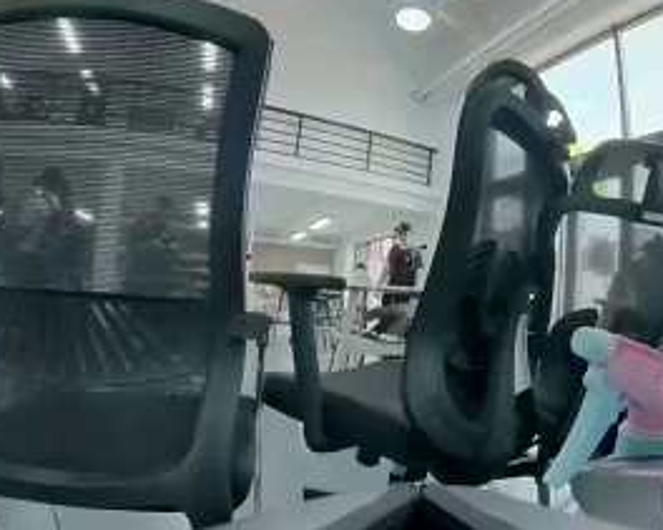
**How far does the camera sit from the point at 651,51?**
about 2.758 meters

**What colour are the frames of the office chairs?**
Black

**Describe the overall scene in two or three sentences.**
This is a bright indoor space with mesh-backed office chairs in the foreground and a railed upper level behind them. A person stands near some tables in the background, and large windows let in light on the right. Part of a pink and light blue object with a spray-type head shows at the lower right.

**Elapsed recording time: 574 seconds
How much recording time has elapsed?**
The elapsed recording time is 574 seconds.

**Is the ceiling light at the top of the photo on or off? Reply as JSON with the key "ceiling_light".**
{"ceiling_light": "on"}

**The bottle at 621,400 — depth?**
about 0.139 meters

